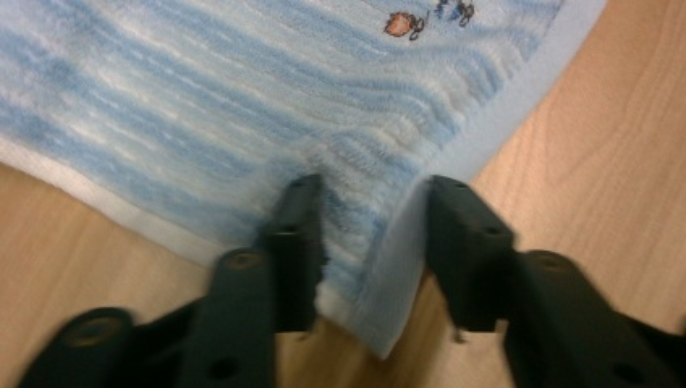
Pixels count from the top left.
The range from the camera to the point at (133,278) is 11 cm.
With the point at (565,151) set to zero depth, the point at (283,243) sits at -4 cm.
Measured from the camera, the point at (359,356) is 9 cm away.
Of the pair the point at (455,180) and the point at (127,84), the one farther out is the point at (127,84).
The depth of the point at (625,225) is 11 cm.
